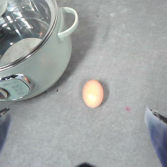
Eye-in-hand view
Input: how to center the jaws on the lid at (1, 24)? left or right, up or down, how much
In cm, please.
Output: 18.5 centimetres to the left and 1.9 centimetres up.
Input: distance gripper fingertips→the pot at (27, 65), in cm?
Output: 23.1 centimetres, roughly.
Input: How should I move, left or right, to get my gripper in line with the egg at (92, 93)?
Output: Right, I think.
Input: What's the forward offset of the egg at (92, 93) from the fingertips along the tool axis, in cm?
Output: That'd be 23.1 centimetres.
